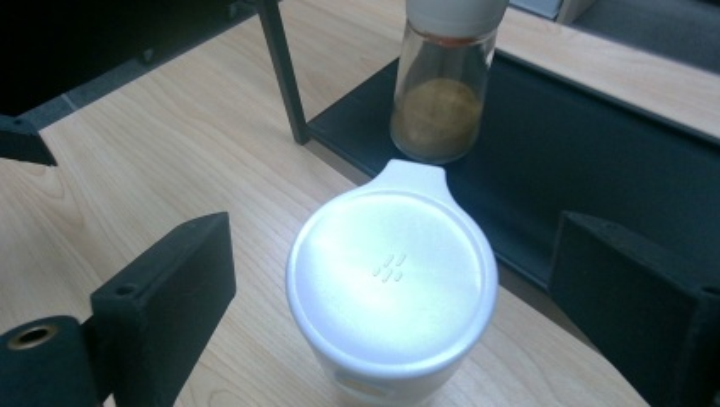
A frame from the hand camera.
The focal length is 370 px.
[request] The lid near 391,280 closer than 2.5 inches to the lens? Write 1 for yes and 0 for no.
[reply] 0
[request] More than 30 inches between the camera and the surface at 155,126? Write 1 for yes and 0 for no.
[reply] 0
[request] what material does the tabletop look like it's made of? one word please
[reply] wood
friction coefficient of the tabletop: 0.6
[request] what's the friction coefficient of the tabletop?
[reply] it's 0.6
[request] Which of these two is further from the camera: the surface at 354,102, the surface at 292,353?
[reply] The surface at 354,102
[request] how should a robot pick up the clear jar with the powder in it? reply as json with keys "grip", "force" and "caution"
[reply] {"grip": "around the sides of the clear body", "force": "gentle but firm", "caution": "keep it upright so the powder doesn't spill"}
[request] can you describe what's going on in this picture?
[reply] a white container with a rounded, tabbed top sits between two dark gripper fingers on a light wood-look surface. behind it, a clear jar with brown powder inside stands on a black tray or shelf.
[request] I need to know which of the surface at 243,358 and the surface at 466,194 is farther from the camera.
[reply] The surface at 466,194
